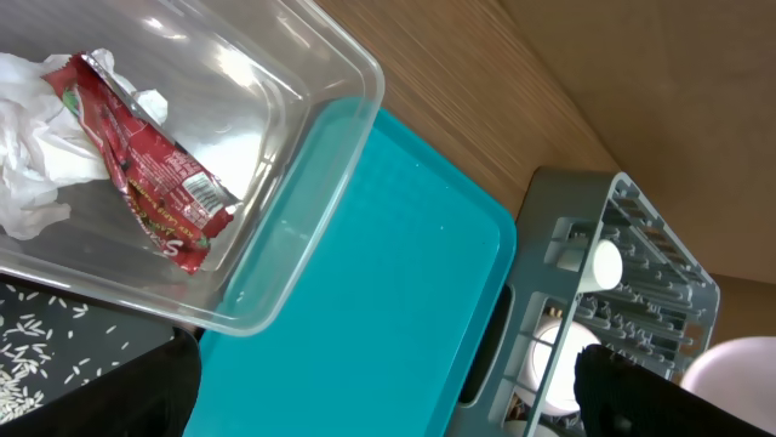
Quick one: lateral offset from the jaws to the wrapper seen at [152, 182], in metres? Left: 0.149 m
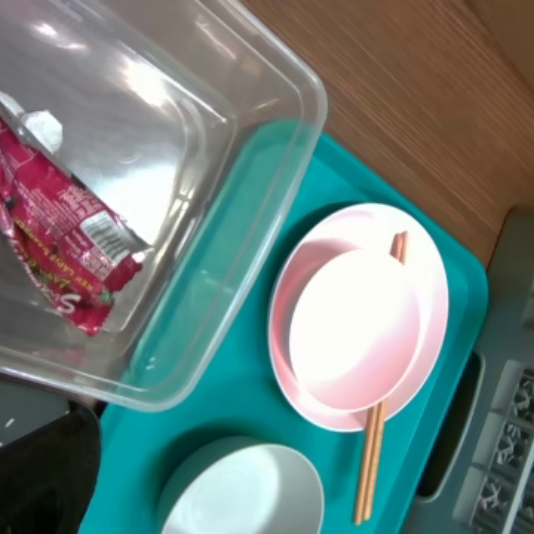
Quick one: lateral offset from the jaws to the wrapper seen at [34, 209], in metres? Left: 0.149 m
